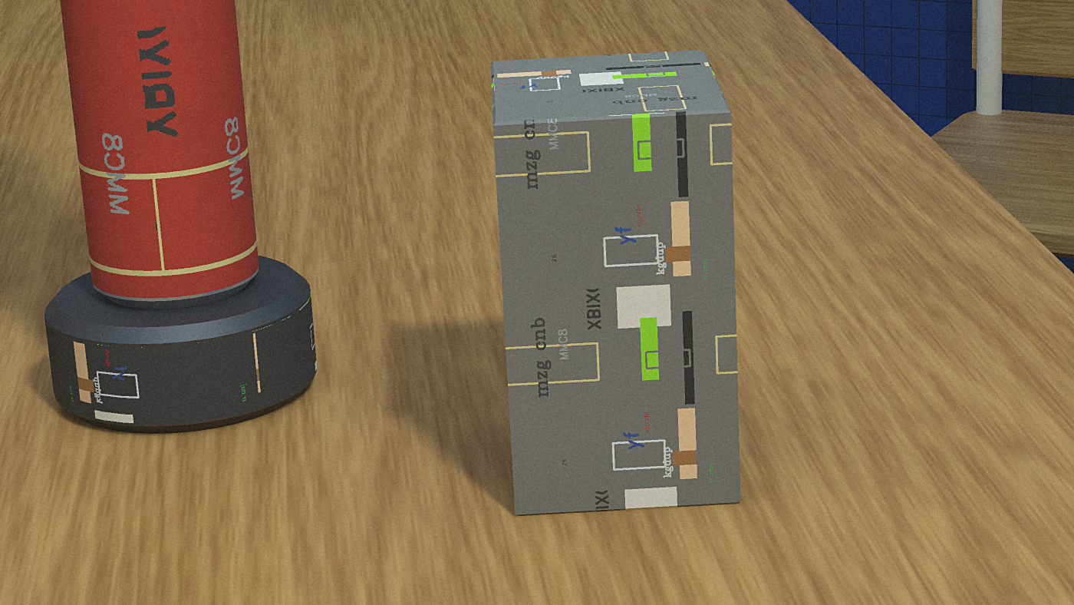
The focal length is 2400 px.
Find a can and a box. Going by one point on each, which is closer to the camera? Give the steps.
Can: pixel (182, 355), depth ≈ 73.4 cm
Box: pixel (617, 281), depth ≈ 65.0 cm
Depths: 65.0 < 73.4
Closer to the camera: box
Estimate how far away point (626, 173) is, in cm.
64.0
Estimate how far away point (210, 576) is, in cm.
64.4
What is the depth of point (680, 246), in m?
0.65
